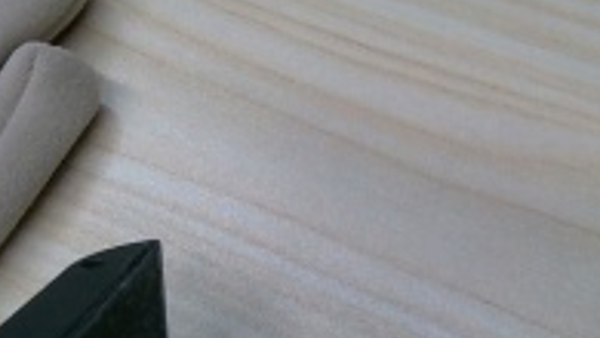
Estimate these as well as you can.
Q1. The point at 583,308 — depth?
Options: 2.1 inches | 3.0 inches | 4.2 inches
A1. 4.2 inches

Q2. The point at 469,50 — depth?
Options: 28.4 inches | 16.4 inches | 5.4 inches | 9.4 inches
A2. 5.4 inches

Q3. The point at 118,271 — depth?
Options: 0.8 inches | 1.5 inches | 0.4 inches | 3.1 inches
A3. 3.1 inches

